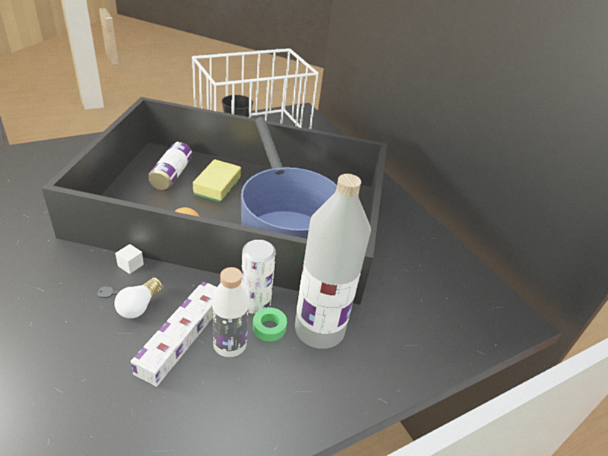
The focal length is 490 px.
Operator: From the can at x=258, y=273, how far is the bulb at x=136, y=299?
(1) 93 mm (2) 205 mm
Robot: (2) 205 mm
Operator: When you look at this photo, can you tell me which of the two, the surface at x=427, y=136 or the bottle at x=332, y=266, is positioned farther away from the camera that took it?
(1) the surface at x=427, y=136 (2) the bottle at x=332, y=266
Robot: (1) the surface at x=427, y=136
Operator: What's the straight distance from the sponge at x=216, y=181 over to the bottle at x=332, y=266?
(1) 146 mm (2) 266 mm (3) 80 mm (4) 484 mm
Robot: (4) 484 mm
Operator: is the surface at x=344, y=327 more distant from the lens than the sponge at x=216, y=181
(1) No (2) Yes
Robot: (1) No
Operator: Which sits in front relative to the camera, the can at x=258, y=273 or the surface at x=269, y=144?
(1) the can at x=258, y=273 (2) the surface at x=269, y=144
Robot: (1) the can at x=258, y=273
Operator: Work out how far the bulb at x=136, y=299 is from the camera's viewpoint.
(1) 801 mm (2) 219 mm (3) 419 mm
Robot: (1) 801 mm
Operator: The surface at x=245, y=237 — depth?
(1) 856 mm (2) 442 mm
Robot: (1) 856 mm
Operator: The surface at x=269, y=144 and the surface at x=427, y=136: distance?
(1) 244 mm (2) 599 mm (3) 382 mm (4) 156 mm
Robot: (3) 382 mm
